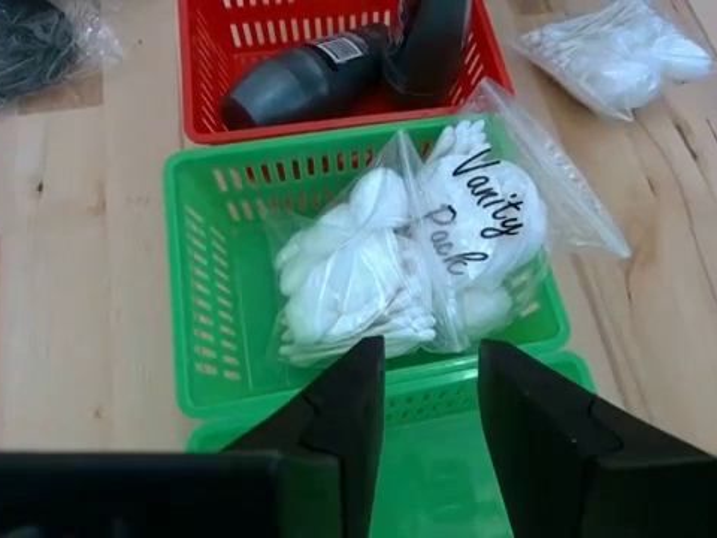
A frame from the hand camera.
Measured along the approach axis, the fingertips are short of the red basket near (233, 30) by 21.6 centimeters.
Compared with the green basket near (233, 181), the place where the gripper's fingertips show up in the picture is lower.
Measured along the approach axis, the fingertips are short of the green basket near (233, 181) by 13.0 centimeters.
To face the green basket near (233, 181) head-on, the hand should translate 8.1 centimeters left and 1.6 centimeters up.
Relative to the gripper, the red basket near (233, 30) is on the left.
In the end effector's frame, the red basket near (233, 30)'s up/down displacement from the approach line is 8.8 centimeters up.
